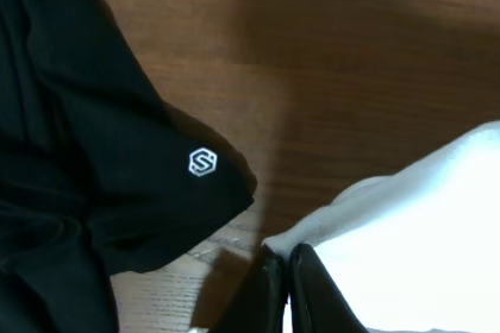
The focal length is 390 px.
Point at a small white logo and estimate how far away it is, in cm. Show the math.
Location: (204, 159)
Opposite edges: (201, 176), (204, 148)
Span in the image = √((204 − 201)² + (176 − 148)²) = 28 px
Physical span ≈ 1.8 cm
Distance from the camera = focal length × physical span ÷ span in the image = 390 × 1.8 ÷ 28 = 25.1 cm
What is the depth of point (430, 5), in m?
0.264
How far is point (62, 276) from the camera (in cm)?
23.3
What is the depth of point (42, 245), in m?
0.225
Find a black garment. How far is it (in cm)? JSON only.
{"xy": [58, 199], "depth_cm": 21.8}
